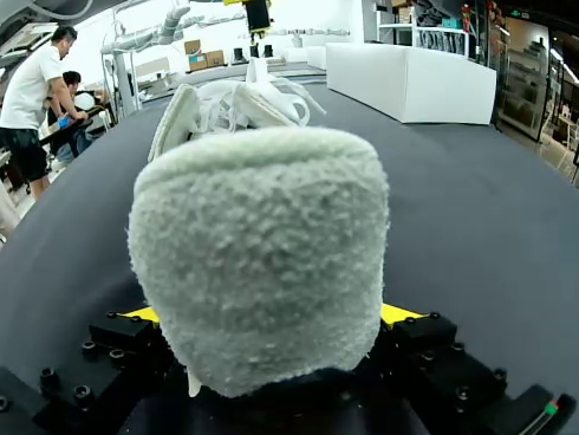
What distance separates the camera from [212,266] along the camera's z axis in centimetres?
4.9

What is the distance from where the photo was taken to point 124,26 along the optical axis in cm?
106.7

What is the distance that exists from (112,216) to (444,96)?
1.833 feet

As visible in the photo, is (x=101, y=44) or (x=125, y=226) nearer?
(x=125, y=226)

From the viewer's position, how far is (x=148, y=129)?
0.47 m

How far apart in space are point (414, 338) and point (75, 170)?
21.46 inches

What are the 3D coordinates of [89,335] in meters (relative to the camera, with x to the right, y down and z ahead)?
(-0.130, 0.079, 0.110)

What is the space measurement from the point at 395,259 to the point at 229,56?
442.3cm

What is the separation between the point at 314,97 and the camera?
22.04 inches

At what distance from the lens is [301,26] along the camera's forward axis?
318.8 cm

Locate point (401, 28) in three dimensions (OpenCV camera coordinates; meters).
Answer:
(2.082, -3.359, 3.179)

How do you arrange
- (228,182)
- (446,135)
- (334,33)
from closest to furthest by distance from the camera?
(228,182), (446,135), (334,33)

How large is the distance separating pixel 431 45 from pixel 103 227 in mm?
4068

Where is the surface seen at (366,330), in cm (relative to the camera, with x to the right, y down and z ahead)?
(2.4, 3.4, 6.7)

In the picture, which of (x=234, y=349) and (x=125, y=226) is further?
(x=125, y=226)

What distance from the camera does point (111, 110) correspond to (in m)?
1.51

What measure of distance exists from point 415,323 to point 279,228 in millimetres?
63

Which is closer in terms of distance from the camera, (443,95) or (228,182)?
(228,182)

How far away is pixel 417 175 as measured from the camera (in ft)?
0.81

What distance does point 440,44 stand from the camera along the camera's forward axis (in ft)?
7.66

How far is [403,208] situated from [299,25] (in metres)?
4.31

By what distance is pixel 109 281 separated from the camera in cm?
14.7

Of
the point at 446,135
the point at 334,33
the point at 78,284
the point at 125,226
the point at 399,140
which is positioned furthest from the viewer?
the point at 334,33
